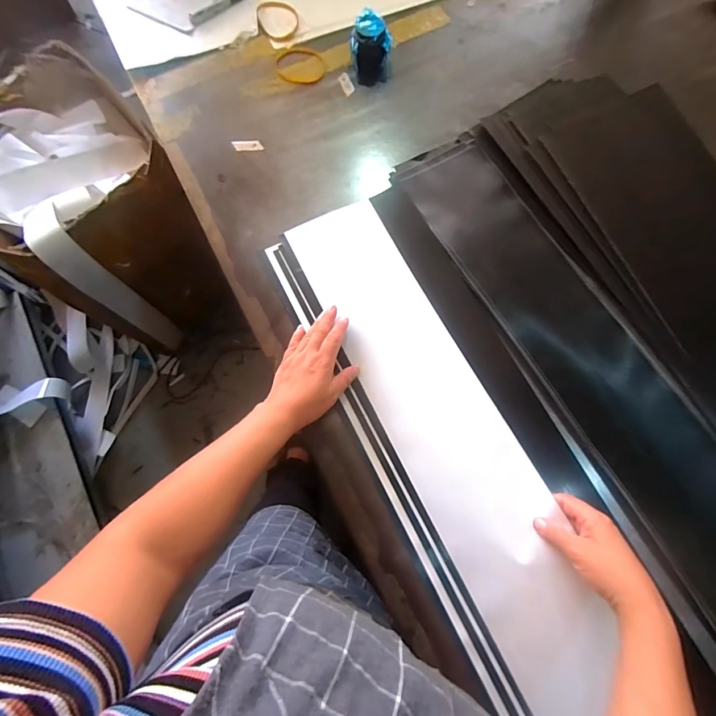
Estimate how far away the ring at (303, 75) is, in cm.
64.1
